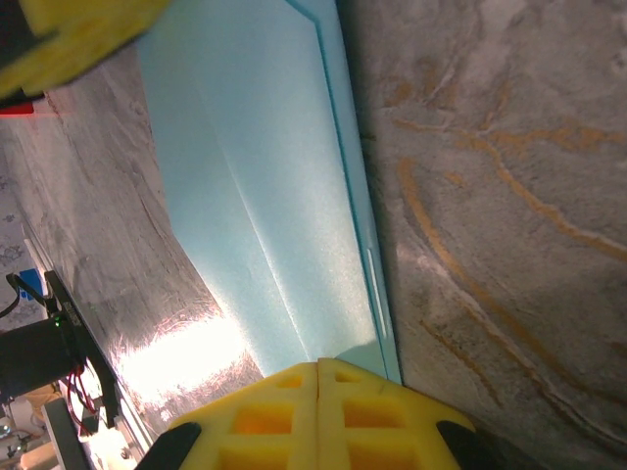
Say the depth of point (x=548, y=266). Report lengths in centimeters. The camera is 5.2 centimeters from point (x=548, y=266).
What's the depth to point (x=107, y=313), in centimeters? Somewhere near 27.6 centimeters.
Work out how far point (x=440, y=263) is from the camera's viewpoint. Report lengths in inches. About 2.5 inches.
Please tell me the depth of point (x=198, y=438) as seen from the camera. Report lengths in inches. Maybe 2.4 inches.
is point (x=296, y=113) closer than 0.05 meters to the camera no
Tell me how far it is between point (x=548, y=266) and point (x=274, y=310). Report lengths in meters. Around 0.070 meters, point to point.
